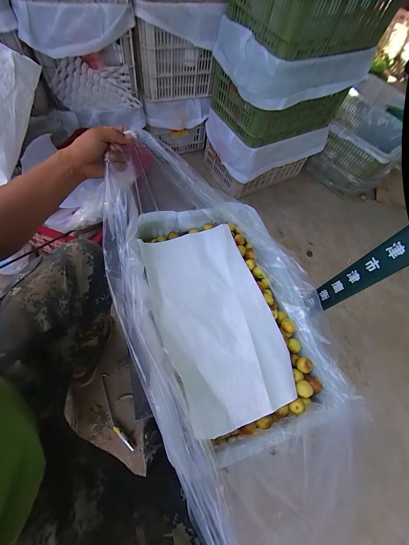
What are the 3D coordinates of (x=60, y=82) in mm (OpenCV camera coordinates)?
(-585, -769, 941)

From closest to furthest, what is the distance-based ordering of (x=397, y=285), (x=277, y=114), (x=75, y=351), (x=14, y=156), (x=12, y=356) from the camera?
1. (x=12, y=356)
2. (x=75, y=351)
3. (x=14, y=156)
4. (x=277, y=114)
5. (x=397, y=285)

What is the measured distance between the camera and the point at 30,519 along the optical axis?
1.129ft

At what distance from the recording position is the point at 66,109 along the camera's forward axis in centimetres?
102.1

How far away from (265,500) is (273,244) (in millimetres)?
478

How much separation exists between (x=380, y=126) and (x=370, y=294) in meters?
0.990

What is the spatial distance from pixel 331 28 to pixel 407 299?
1.131m

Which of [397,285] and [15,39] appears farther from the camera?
[397,285]

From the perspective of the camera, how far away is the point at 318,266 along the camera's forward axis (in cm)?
119.8

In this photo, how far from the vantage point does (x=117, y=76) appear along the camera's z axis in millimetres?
982

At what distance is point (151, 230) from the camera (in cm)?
67.0

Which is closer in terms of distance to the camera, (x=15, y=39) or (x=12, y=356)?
(x=12, y=356)

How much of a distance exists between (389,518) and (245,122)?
1555mm

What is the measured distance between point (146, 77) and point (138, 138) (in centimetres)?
86.9

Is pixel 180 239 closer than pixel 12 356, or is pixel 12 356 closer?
pixel 12 356

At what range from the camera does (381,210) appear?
4.513 feet

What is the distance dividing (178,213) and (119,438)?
77.3cm

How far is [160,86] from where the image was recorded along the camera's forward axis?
1115 mm

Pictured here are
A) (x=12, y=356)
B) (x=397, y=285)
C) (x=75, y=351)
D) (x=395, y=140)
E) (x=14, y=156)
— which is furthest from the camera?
(x=395, y=140)

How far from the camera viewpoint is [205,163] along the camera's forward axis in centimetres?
143.3

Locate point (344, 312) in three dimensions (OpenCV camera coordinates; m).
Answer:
(0.632, 0.181, 1.050)

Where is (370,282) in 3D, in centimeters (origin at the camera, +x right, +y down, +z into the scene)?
(39.6, 2.3, 55.5)

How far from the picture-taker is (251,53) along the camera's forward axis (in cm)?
83.9
